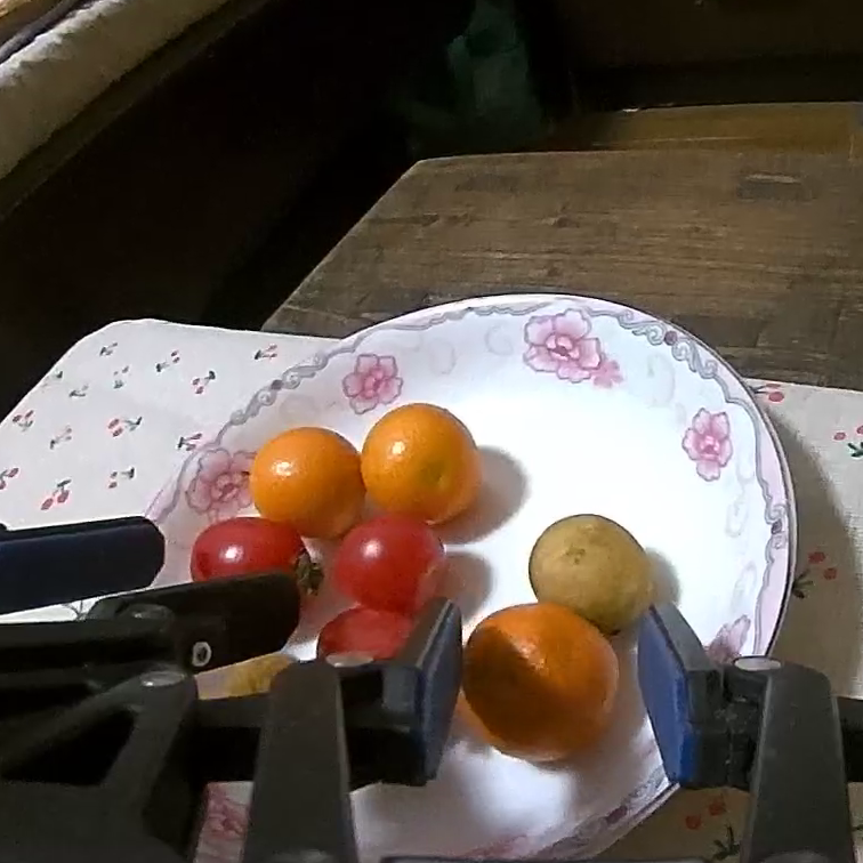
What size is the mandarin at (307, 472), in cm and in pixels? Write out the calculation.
Actual span ≈ 3.2 cm
Edges: (307, 427), (307, 537)
Apparent span = 537 - 427 = 110 px
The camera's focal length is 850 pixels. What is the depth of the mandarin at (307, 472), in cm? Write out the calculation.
Distance = focal length · actual span / apparent span = 850 · 3.2 / 110 = 24.7 cm
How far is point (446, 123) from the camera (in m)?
0.897
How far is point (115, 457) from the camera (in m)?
0.324
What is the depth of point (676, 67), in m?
0.918
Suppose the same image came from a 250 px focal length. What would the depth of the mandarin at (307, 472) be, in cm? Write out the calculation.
Distance = focal length · actual span / apparent span = 250 · 3.2 / 110 = 7.3 cm
